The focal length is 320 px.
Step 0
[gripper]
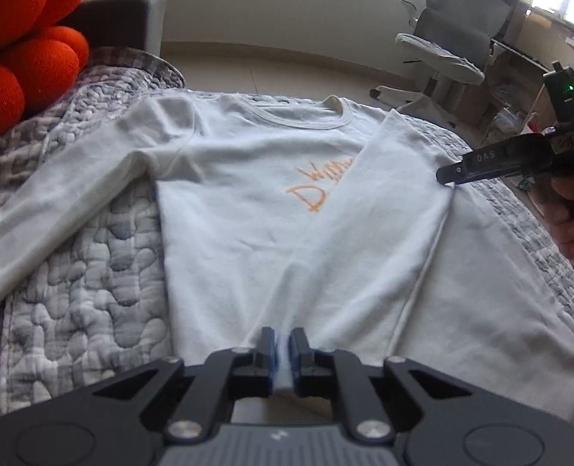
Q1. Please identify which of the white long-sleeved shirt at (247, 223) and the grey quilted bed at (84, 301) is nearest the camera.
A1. the grey quilted bed

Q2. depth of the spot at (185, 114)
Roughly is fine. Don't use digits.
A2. thirty centimetres

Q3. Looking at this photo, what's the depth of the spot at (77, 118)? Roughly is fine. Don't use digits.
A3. thirty-one centimetres

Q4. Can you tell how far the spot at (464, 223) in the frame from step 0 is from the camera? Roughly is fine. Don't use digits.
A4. twenty-nine centimetres

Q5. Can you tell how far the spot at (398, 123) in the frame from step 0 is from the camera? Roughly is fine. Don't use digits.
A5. forty-one centimetres

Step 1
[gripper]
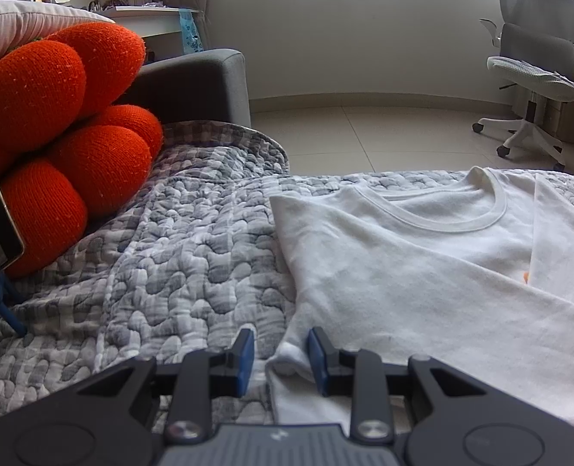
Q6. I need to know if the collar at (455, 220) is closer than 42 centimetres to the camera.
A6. yes

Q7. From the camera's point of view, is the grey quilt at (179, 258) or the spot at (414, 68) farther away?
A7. the spot at (414, 68)

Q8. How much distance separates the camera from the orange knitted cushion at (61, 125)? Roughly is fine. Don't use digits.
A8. twenty-seven centimetres

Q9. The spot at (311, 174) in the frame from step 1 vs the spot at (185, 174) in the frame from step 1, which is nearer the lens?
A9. the spot at (185, 174) in the frame from step 1

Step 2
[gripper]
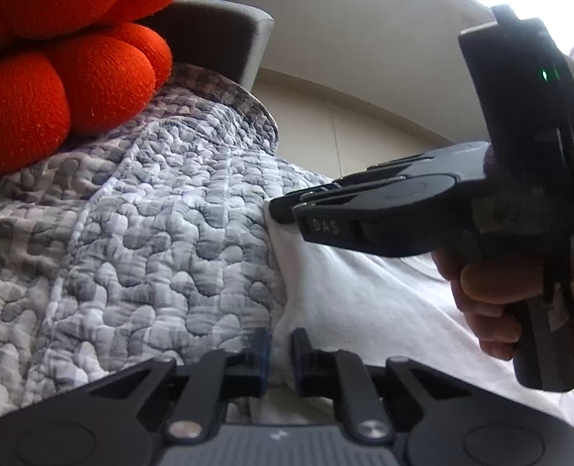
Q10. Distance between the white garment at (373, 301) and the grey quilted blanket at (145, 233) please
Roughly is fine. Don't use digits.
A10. fifteen centimetres

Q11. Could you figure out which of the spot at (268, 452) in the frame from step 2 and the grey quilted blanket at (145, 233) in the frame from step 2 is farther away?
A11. the grey quilted blanket at (145, 233) in the frame from step 2

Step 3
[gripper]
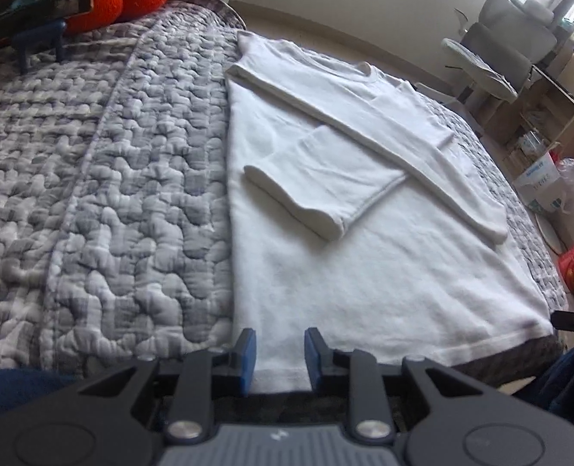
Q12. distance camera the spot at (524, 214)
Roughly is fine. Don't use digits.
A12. forty-two centimetres

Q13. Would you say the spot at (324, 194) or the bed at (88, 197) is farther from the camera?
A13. the spot at (324, 194)

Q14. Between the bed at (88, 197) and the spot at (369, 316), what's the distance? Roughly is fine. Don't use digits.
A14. twenty-one centimetres

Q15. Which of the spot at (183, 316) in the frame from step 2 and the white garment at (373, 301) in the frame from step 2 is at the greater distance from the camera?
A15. the white garment at (373, 301) in the frame from step 2

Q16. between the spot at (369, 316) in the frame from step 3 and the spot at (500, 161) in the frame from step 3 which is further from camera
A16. the spot at (500, 161) in the frame from step 3

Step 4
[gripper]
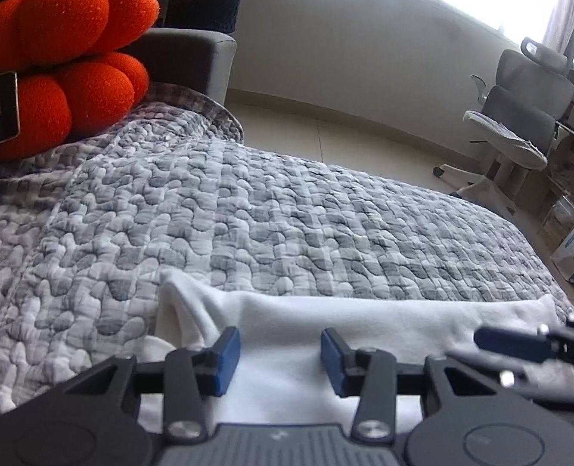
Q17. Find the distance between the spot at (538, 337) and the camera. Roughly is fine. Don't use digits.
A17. thirteen centimetres

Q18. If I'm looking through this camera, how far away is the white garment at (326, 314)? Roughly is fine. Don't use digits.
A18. eighteen centimetres

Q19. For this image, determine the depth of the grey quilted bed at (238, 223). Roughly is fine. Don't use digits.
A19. twenty-six centimetres

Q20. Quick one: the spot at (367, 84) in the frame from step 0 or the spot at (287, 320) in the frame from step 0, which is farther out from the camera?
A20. the spot at (367, 84) in the frame from step 0

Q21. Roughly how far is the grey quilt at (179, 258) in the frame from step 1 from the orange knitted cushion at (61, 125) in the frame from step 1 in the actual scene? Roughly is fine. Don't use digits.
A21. twenty-two centimetres

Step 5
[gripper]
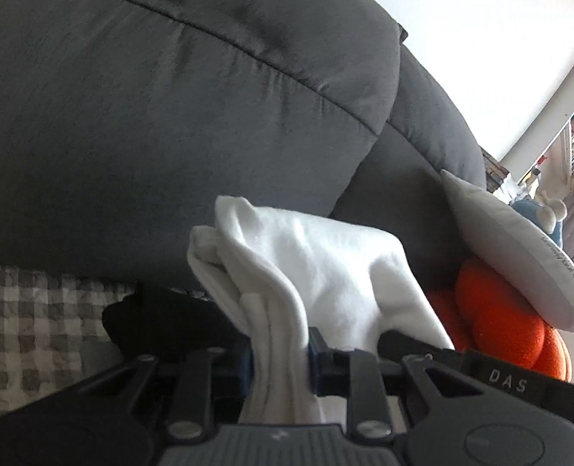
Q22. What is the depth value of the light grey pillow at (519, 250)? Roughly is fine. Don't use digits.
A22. forty-three centimetres

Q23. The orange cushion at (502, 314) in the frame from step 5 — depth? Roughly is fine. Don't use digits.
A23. forty-five centimetres

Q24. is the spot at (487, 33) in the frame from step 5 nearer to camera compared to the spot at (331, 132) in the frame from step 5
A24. no

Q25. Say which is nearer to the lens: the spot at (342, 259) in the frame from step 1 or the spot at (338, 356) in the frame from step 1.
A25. the spot at (338, 356) in the frame from step 1

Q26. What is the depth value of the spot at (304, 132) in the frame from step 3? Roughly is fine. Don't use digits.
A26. thirty centimetres

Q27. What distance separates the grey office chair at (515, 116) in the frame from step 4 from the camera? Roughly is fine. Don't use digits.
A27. one hundred forty-one centimetres

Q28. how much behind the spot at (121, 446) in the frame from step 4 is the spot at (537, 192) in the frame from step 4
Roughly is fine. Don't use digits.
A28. one hundred seventy-eight centimetres

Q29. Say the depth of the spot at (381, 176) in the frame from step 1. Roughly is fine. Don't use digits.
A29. thirty-four centimetres

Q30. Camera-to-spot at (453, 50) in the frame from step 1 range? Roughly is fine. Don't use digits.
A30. one hundred sixty-five centimetres

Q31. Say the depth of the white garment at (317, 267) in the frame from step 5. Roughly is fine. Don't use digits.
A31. sixteen centimetres

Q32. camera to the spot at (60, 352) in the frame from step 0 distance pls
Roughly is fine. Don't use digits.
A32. fourteen centimetres

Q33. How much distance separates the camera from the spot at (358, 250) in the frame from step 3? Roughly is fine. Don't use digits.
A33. twenty-three centimetres

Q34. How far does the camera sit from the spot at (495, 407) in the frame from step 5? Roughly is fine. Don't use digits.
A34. six centimetres

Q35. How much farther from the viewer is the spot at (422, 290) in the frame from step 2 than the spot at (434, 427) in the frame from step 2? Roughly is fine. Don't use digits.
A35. eighteen centimetres

